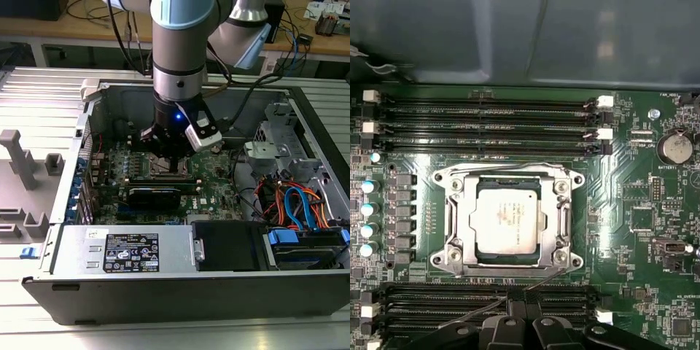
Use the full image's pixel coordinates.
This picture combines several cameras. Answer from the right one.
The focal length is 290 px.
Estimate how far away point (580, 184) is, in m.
0.20
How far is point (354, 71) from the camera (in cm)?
17.9
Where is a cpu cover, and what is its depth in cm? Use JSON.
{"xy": [461, 219], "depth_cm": 18.9}
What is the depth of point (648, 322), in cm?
19.7
